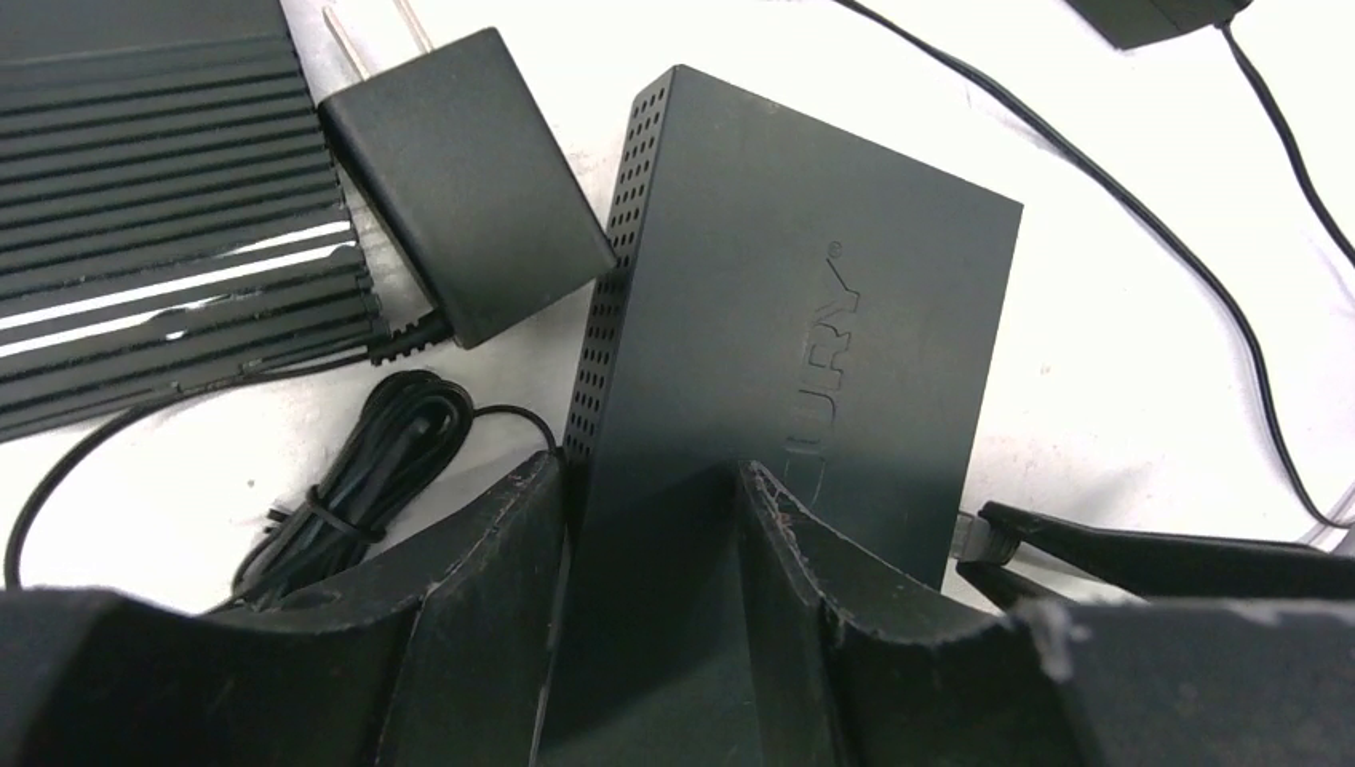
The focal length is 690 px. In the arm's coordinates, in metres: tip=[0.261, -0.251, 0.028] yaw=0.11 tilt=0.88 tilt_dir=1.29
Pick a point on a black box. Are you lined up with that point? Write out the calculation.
Black box: at (798, 302)
Going straight down, the gripper lands at: (649, 471)
Gap right in the picture ≈ 0.032 m
Gap up in the picture ≈ 0.037 m
Picture right, in the arm's axes = (cos(yaw), sin(yaw)) = (cos(0.11), sin(0.11)) = (0.994, 0.110)
Picture up, in the arm's axes = (-sin(yaw), cos(yaw)) = (-0.110, 0.994)
Move = gap right × picture right + gap up × picture up = 0.032 × (0.994, 0.110) + 0.037 × (-0.110, 0.994) = (0.028, 0.040) m
Target = tip + move = (0.261, -0.251) + (0.028, 0.040) = (0.289, -0.211) m
Length of the move = √(0.028² + 0.040²) = 0.049 m
Lined up (within 0.02 m)? 0.049 ≥ 0.02, so no
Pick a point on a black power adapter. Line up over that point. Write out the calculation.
Black power adapter: at (449, 152)
Going straight down, the gripper lands at: (649, 471)
Gap right in the picture ≈ -0.040 m
Gap up in the picture ≈ 0.062 m
Picture right, in the arm's axes = (cos(yaw), sin(yaw)) = (cos(0.11), sin(0.11)) = (0.994, 0.110)
Picture up, in the arm's axes = (-sin(yaw), cos(yaw)) = (-0.110, 0.994)
Move = gap right × picture right + gap up × picture up = -0.040 × (0.994, 0.110) + 0.062 × (-0.110, 0.994) = (-0.047, 0.057) m
Target = tip + move = (0.261, -0.251) + (-0.047, 0.057) = (0.214, -0.194) m
Length of the move = √((-0.047)² + 0.057²) = 0.074 m
Lined up already (within 0.02 m)? 0.074 ≥ 0.02, so no
